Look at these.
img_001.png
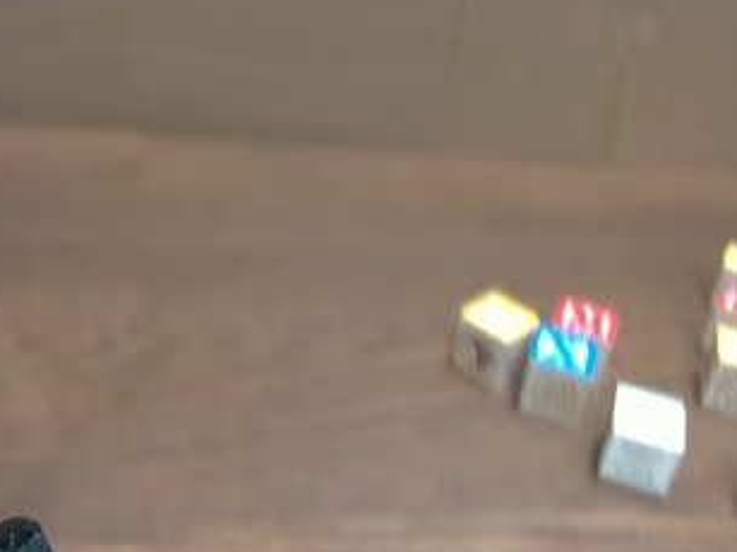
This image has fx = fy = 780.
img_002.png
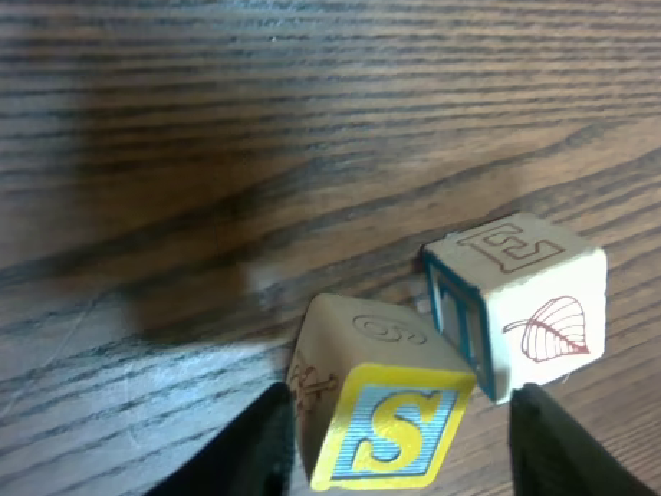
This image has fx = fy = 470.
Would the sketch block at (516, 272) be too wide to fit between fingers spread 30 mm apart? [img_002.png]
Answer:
Yes.
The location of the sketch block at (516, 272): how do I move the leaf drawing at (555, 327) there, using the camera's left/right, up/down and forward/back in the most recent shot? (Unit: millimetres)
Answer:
Left 9 mm, then up 12 mm, then back 3 mm.
